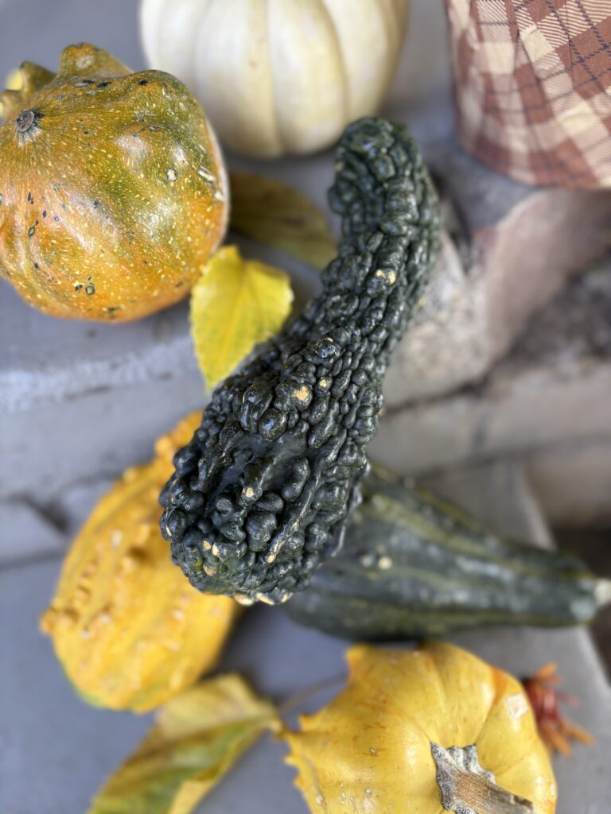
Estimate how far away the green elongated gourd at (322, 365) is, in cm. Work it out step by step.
Endpoints: (402, 126), (215, 595)
Physical size ≈ 27.7 cm
Apparent size = √((402 - 215)² + (595 - 126)²) = 505 px
Focal length ≈ 610 px
Depth = focal length × physical size / apparent size = 610 × 27.7 / 505 = 33.5 cm
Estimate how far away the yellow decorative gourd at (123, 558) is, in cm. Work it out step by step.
Endpoints: (164, 434), (164, 704)
Physical size ≈ 17.5 cm
Apparent size = 704 - 434 = 270 px
Depth = focal length × physical size / apparent size = 610 × 17.5 / 270 = 39.5 cm
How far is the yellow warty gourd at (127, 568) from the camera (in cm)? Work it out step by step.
Endpoints: (201, 415), (68, 679)
Physical size ≈ 19.2 cm
Apparent size = √((201 - 68)² + (679 - 415)²) = 296 px
Depth = focal length × physical size / apparent size = 610 × 19.2 / 296 = 39.6 cm
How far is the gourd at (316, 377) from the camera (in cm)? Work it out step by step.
Endpoints: (420, 153), (202, 591)
Physical size ≈ 26.8 cm
Apparent size = √((420 - 202)² + (591 - 153)²) = 489 px
Depth = focal length × physical size / apparent size = 610 × 26.8 / 489 = 33.4 cm
